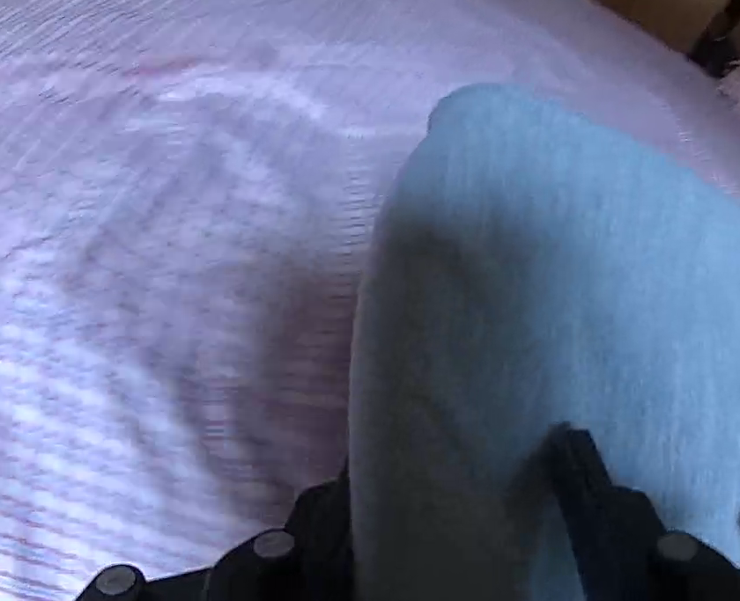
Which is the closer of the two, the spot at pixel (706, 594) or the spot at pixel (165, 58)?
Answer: spot at pixel (706, 594)
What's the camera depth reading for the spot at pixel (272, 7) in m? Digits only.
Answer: 0.370
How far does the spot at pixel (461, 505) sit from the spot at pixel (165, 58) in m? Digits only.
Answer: 0.298
